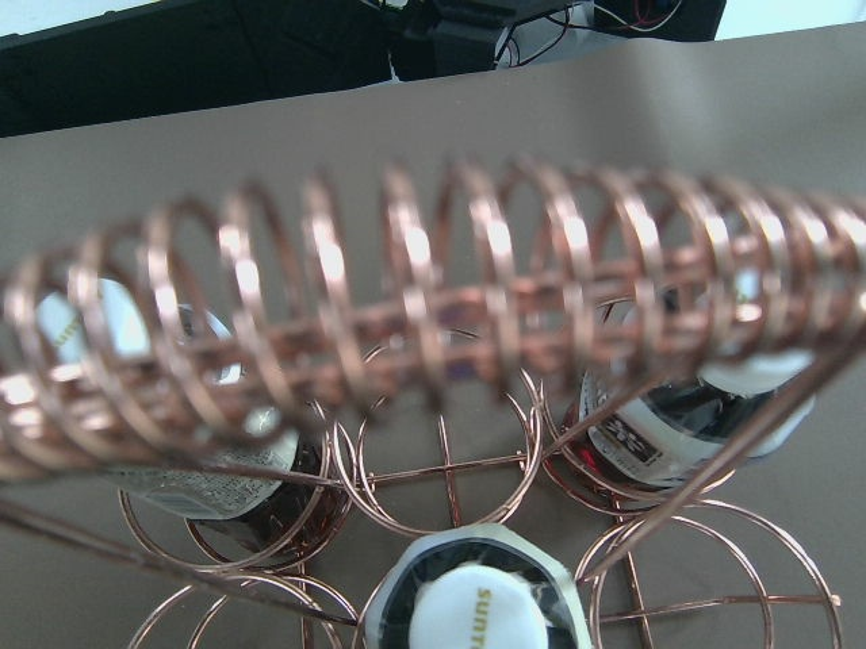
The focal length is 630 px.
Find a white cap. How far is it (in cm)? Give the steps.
Location: (476, 605)
Edge pixels: (416, 606), (537, 606)
Size in the image = 537 - 416 = 121 px
Actual size ≈ 3.0 cm
Distance from the camera = focal length · actual size / size in the image = 630 · 3.0 / 121 = 15.6 cm
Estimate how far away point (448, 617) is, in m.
0.154
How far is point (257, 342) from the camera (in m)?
0.103
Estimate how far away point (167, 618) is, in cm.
33.8
